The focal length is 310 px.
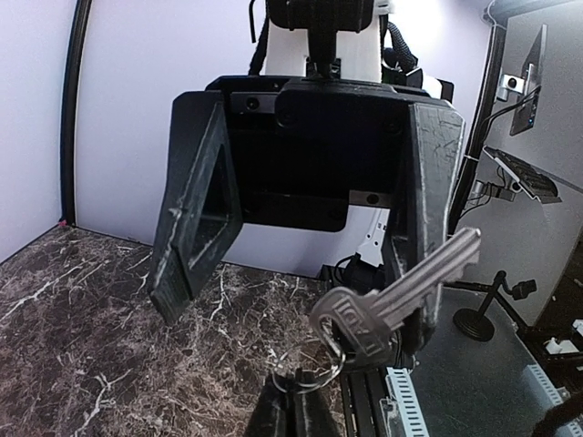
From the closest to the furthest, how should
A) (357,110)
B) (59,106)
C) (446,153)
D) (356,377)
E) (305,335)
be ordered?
1. (446,153)
2. (357,110)
3. (356,377)
4. (305,335)
5. (59,106)

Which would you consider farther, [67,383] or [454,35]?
[454,35]

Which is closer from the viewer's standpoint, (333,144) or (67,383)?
(333,144)

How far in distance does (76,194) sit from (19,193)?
0.683 ft

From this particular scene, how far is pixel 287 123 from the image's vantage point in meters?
0.118

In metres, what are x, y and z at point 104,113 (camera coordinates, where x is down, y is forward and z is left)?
(-0.269, 0.667, 0.453)

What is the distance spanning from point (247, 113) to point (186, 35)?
63.2 cm

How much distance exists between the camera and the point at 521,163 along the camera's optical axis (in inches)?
25.44

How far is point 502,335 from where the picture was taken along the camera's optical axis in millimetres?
596

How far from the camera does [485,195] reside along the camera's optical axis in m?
0.683

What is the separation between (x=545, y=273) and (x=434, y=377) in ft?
3.355

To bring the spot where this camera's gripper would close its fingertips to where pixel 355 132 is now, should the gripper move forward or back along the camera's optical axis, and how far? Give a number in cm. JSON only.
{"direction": "forward", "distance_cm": 2.3}

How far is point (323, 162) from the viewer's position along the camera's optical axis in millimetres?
132

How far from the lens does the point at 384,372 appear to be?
46.7 centimetres

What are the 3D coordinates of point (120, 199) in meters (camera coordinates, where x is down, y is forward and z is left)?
(-0.053, 0.748, 0.432)

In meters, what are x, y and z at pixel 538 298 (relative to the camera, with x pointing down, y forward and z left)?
(0.352, 1.055, -1.149)

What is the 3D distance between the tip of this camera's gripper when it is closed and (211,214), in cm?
7.6

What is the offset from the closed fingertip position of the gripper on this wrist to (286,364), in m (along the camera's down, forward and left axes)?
(0.174, 0.366, -0.001)

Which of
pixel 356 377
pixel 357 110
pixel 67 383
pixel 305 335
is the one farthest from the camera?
pixel 305 335

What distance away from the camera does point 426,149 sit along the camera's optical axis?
0.292ft

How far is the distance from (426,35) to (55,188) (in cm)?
99.9

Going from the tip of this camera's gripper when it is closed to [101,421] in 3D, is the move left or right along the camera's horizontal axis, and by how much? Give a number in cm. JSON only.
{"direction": "left", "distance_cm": 22.7}

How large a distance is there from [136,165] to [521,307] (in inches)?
61.03

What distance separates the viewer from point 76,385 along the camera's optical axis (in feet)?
1.041

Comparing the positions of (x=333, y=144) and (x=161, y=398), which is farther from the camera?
(x=161, y=398)

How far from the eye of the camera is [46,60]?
517mm

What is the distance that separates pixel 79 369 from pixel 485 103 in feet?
3.128
